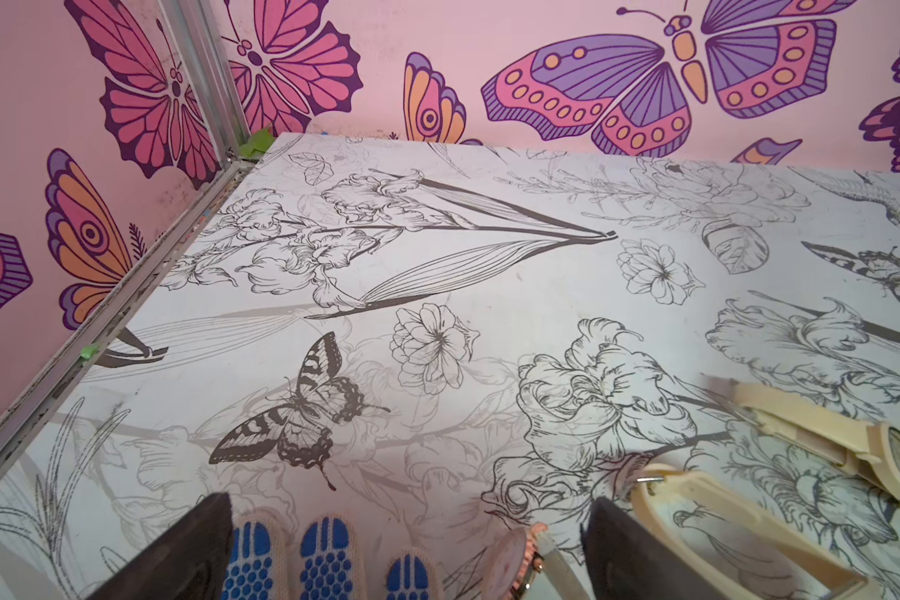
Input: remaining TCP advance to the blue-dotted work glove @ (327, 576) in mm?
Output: 21 mm.
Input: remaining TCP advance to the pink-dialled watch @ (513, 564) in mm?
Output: 19 mm.
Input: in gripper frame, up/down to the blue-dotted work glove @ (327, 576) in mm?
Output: Down: 65 mm.
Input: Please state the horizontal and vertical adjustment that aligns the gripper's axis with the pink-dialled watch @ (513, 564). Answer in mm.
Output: Right: 40 mm, down: 53 mm.
